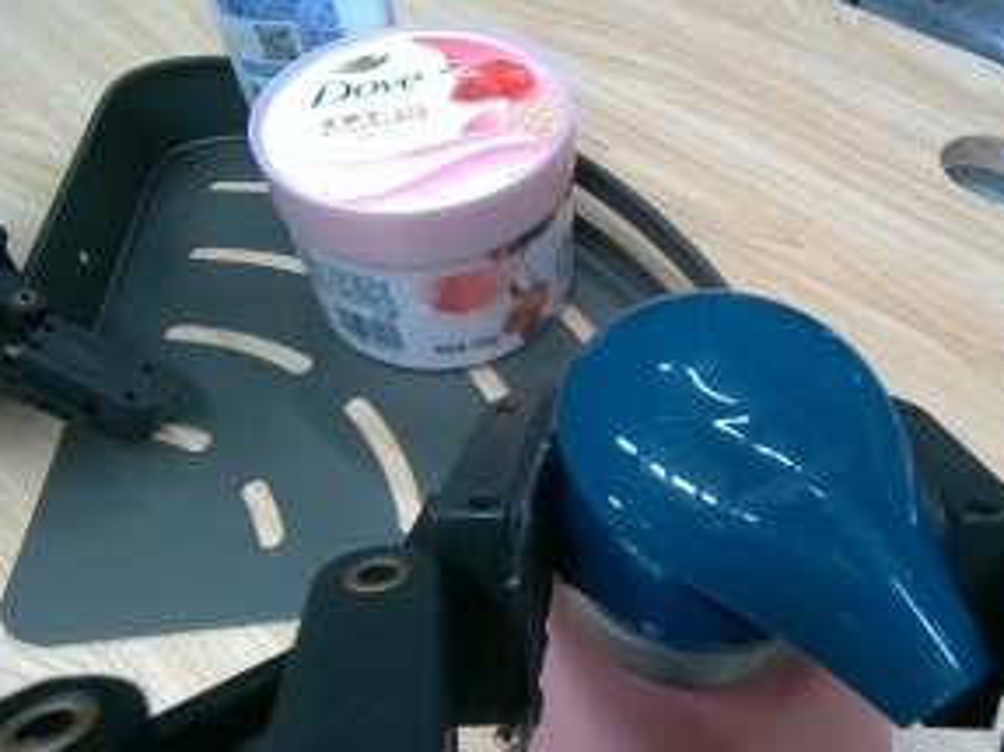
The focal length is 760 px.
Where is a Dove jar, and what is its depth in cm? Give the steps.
Location: (407, 134)
Edge pixels: (274, 199), (571, 199)
Size in pixels = 571 - 274 = 297 px
Actual size ≈ 8.5 cm
Distance = focal length × actual size / size in pixels = 760 × 8.5 / 297 = 21.8 cm
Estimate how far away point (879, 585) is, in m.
0.07
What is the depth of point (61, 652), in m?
0.20
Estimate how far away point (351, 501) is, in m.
0.23
